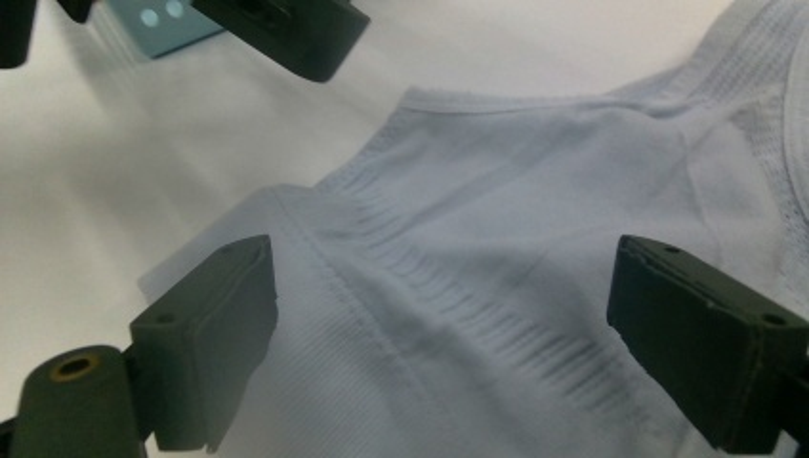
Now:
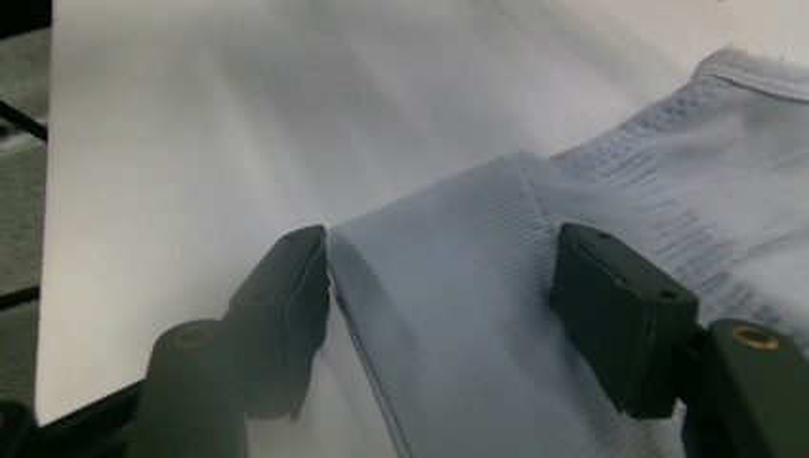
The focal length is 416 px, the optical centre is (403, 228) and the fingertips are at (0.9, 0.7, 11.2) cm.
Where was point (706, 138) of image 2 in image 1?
[406, 149]
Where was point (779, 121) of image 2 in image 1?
[447, 128]
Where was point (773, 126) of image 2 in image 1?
[445, 132]
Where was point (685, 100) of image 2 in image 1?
[389, 127]
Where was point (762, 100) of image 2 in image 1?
[434, 117]
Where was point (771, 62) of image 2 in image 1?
[434, 92]
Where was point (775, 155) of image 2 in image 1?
[450, 150]
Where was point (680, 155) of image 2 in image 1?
[392, 164]
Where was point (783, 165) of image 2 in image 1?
[456, 155]
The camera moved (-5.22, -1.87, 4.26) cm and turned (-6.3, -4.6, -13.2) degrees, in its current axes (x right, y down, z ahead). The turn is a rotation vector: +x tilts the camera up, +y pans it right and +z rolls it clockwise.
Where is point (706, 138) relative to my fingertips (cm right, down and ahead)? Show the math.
In image 1: (406, 149)
Lens distortion: small
Corrected for the turn = (406, 149) rotated by (6.3, 4.6, 13.2) degrees = (464, 107)
Disparity in x = 464 - 706 = -242 px
Pixels from centre = 464 - 403 = 61 px
Depth = (focal length · move right - pixels from centre · move ahead) / disparity = (416 · (-5.22) - 61 · 4.26) / (-242) = (-2171.52 - 259.86) / (-242) = -2431.38 / (-242) = 10.0 cm
Right of the camera = (x - centre x) · depth / focal length = (706 - 403) · 10.0 / 416 = 7.3 cm
Down from the camera = (y - centre y) · depth / focal length = (138 - 228) · 10.0 / 416 = -2.2 cm
Offset = (right, down, depth) - fingertips = (7.3, -2.2, 10.0) - (0.9, 0.7, 11.2) = (6.4, -2.9, -1.2) cm
Between the fingers? no
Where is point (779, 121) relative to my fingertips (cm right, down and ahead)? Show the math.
In image 1: (447, 128)
Lens distortion: small
Corrected for the turn = (447, 128) rotated by (6.3, 4.6, 13.2) degrees = (511, 94)
Disparity in x = 511 - 779 = -268 px
Pixels from centre = 511 - 403 = 108 px
Depth = (focal length · move right - pixels from centre · move ahead) / disparity = (416 · (-5.22) - 108 · 4.26) / (-268) = (-2171.52 - 460.08) / (-268) = -2631.6 / (-268) = 9.8 cm
Right of the camera = (x - centre x) · depth / focal length = (779 - 403) · 9.8 / 416 = 8.9 cm
Down from the camera = (y - centre y) · depth / focal length = (121 - 228) · 9.8 / 416 = -2.5 cm
Offset = (right, down, depth) - fingertips = (8.9, -2.5, 9.8) - (0.9, 0.7, 11.2) = (8.0, -3.2, -1.4) cm
Between the fingers? no
